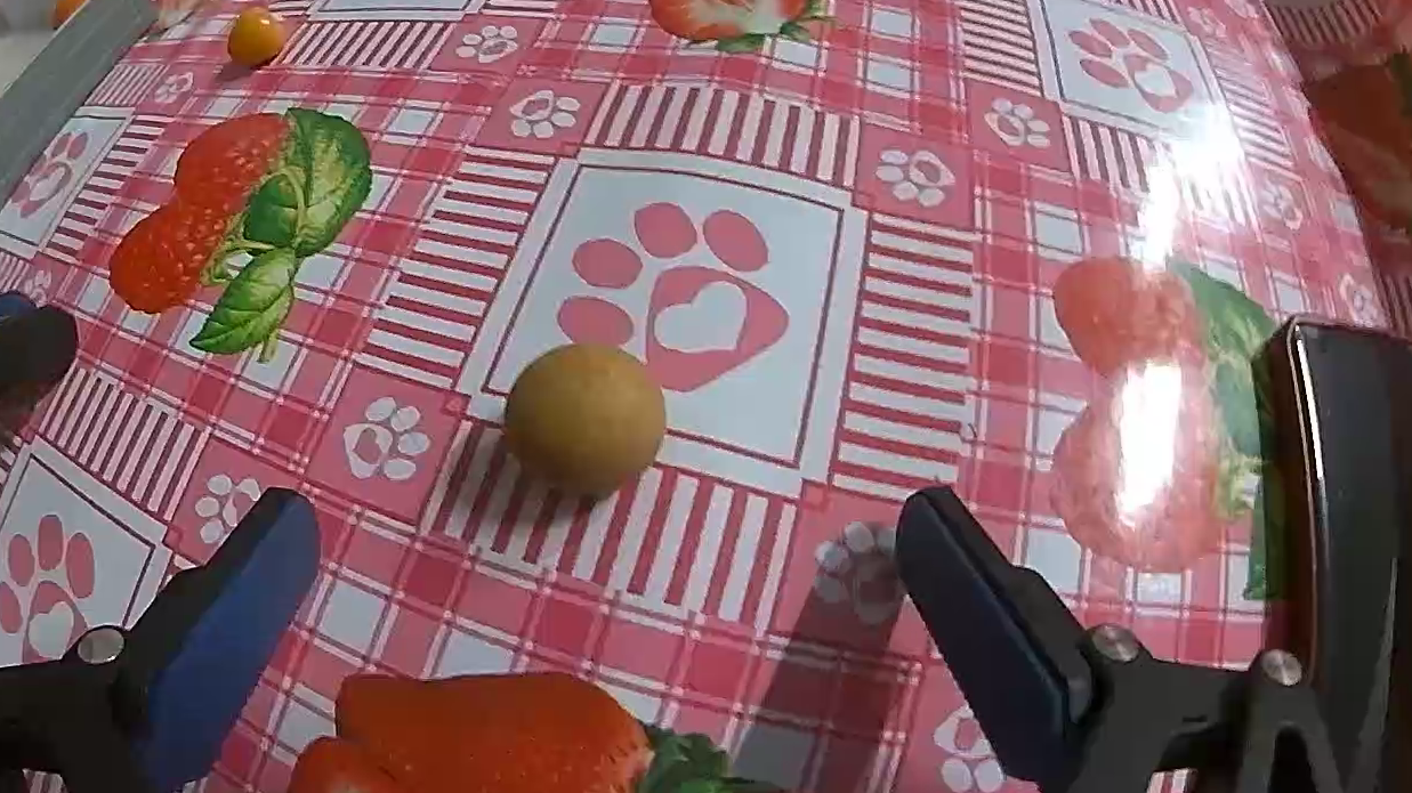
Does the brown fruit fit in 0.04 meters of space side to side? yes
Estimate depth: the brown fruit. 0.110 meters
